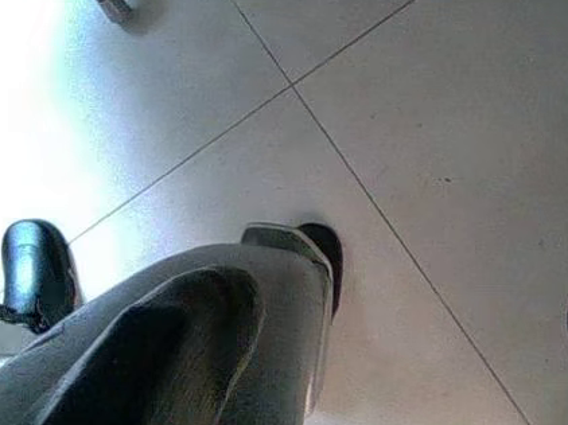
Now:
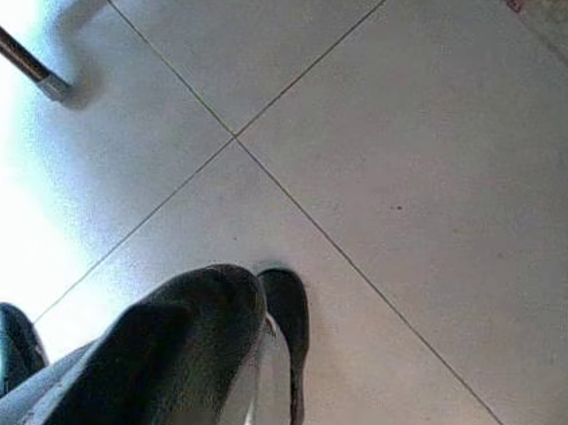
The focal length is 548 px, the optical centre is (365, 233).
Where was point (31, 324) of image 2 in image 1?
[66, 245]
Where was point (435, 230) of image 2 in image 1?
[480, 207]
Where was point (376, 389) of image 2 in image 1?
[399, 358]
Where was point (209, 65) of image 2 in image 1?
[275, 7]
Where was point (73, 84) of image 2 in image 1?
[135, 7]
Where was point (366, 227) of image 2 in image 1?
[412, 195]
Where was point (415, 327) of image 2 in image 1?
[446, 302]
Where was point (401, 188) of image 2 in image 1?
[453, 161]
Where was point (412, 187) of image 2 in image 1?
[464, 161]
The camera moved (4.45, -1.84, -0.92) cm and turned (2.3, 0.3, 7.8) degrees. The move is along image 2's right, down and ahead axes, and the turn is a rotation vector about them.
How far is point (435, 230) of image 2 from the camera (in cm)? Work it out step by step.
Same point in image 1: (480, 207)
Lens distortion: small
Without the rotation = (480, 207) rotated by (-2.3, -0.3, -7.8) degrees = (474, 214)
Shift in x = 474 - 435 = 39 px
Pixels from centre = 474 - 365 = 109 px
Depth = (focal length * move right - pixels from centre * move ahead) / shift = (548 * 4.45 - 109 * (-0.92)) / 39 = (2438.6 - (-100.28)) / 39 = 2538.88 / 39 = 65.1 cm
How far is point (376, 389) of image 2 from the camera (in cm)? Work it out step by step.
Same point in image 1: (399, 358)
Lens distortion: small
Without the rotation = (399, 358) rotated by (-2.3, -0.3, -7.8) degrees = (415, 376)
Shift in x = 415 - 376 = 39 px
Pixels from centre = 415 - 365 = 50 px
Depth = (focal length * move right - pixels from centre * move ahead) / shift = (548 * 4.45 - 50 * (-0.92)) / 39 = (2438.6 - (-46)) / 39 = 2484.6 / 39 = 63.7 cm
